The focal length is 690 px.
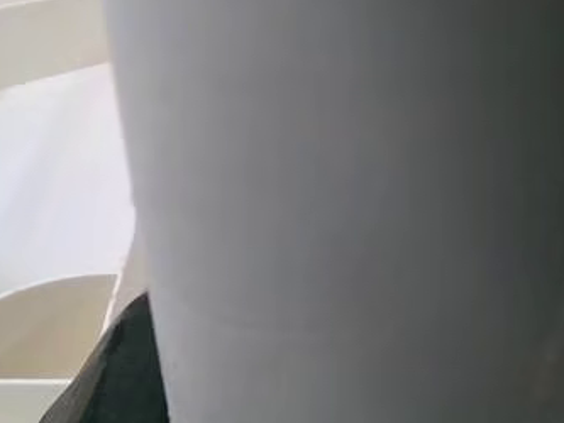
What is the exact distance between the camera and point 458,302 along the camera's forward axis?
0.051 meters

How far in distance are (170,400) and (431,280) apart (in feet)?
0.081

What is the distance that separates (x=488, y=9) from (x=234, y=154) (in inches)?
0.78

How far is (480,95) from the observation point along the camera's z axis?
0.044m

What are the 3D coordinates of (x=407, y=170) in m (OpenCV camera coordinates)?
(0.009, -0.003, 0.047)

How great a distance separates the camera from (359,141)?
46 millimetres

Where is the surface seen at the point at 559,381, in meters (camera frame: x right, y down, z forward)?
(0.022, 0.014, 0.054)

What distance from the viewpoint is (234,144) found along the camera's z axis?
0.050 m

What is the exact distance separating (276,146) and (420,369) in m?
0.021

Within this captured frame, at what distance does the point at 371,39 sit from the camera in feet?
0.142

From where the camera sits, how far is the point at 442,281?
5.0 cm

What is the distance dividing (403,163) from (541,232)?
1.1cm

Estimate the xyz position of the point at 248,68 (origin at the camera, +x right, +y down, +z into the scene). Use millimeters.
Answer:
(-2, -10, 46)

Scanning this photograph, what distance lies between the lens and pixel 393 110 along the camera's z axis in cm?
4.5

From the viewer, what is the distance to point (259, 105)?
4.7 cm

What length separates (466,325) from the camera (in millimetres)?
52
